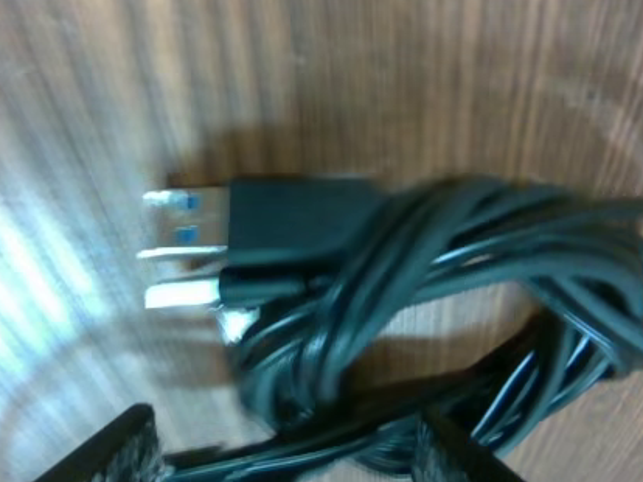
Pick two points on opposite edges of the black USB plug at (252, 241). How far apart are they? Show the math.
Actual span ~ 4.0 cm
Edges: (152, 245), (357, 238)
Span in the image = sqrt((357 - 152)**2 + (245 - 238)**2) = 205 px
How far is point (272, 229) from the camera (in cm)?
8.8
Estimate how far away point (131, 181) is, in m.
0.088
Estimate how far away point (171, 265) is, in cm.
10.2
